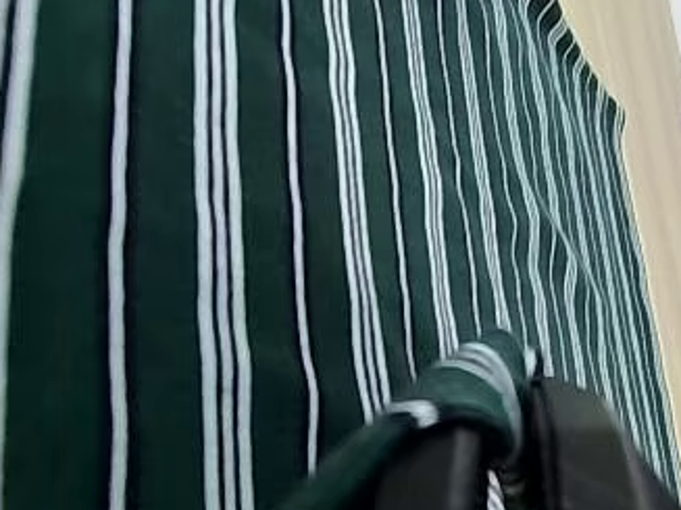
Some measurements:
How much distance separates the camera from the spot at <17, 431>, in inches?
4.7
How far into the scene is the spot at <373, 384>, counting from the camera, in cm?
16.8
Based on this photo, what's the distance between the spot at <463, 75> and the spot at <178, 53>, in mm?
144
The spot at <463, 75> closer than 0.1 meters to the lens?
no
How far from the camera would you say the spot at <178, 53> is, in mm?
164
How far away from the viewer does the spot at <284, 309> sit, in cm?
16.0
